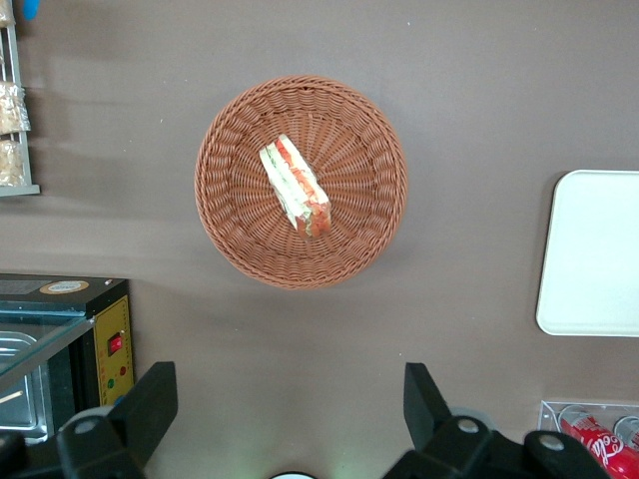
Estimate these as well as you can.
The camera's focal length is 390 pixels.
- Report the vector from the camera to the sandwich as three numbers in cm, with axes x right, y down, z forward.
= -3.5, -7.4, 49.3
